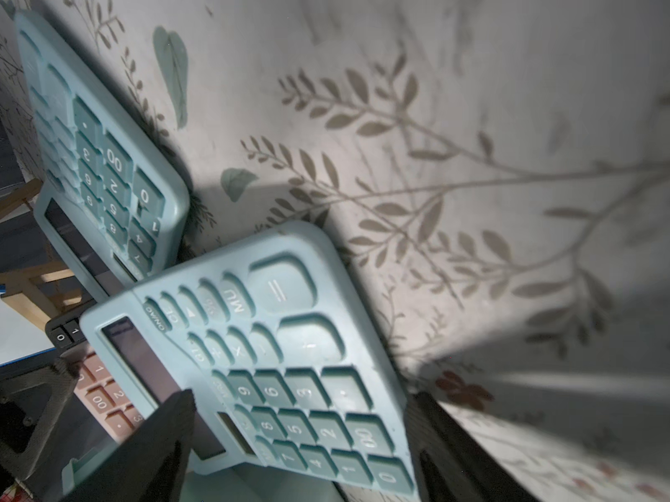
distant one of pixel (x=56, y=218), pixel (x=302, y=366): pixel (x=56, y=218)
spatial distance pixel (x=56, y=218) to pixel (x=128, y=323): 12.6 centimeters
pixel (x=273, y=365) depth estimate: 10.6 centimeters
pixel (x=384, y=309) z distance from camera: 9.2 centimeters
true distance pixel (x=384, y=309) to pixel (x=273, y=365): 4.8 centimeters
sensor-to-pixel (x=204, y=175) distance: 11.1 centimeters
